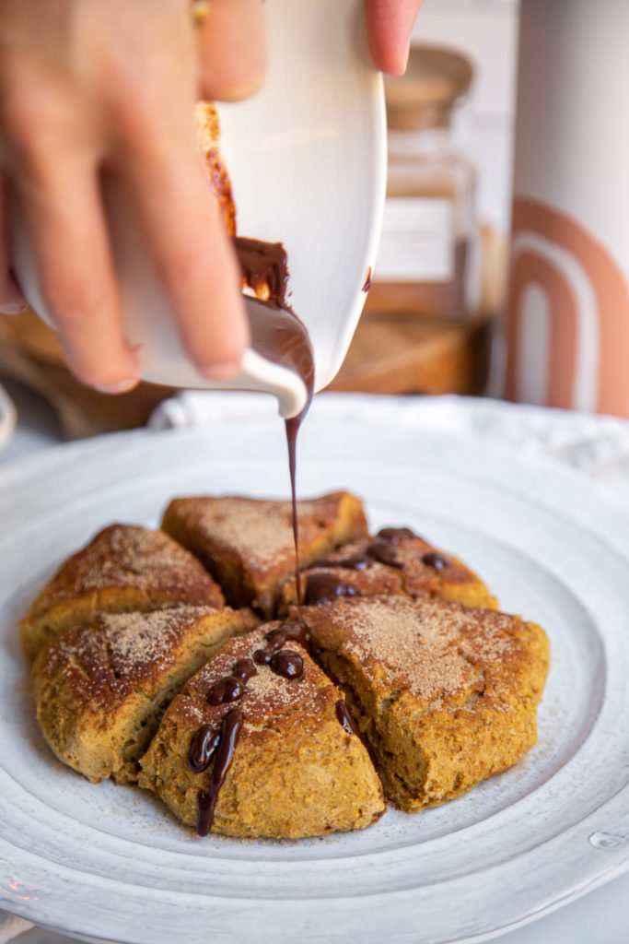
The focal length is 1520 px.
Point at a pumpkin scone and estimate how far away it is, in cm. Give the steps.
Pixel: (434, 689)
Edge pixels: (306, 607), (528, 749)
Span in pixels = √((528 - 306)² + (749 - 607)²) = 264 px
True span ≈ 7.7 cm
Distance = focal length · true span / span in pixels = 1520 · 7.7 / 264 = 44.3 cm
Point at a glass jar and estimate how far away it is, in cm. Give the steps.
Pixel: (427, 195)
Edge pixels: (425, 316), (429, 46)
Span in pixels = √((429 - 425)² + (316 - 46)²) = 270 px
True span ≈ 12.2 cm
Distance = focal length · true span / span in pixels = 1520 · 12.2 / 270 = 68.7 cm
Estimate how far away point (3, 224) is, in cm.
34.8
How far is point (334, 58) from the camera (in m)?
0.425
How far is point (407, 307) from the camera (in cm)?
71.7
